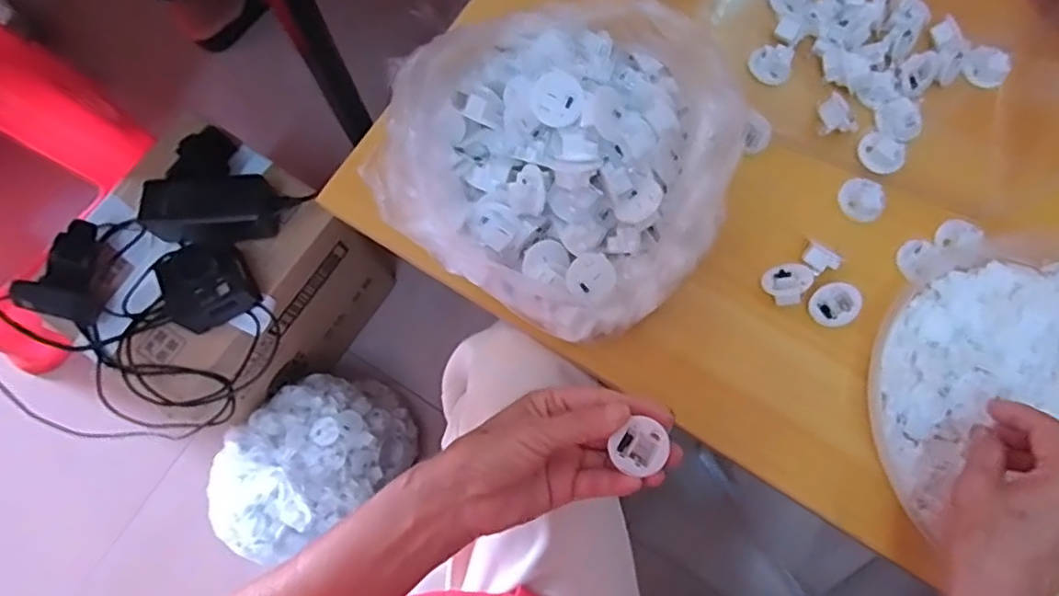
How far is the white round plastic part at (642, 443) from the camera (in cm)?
34.7
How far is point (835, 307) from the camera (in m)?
0.414
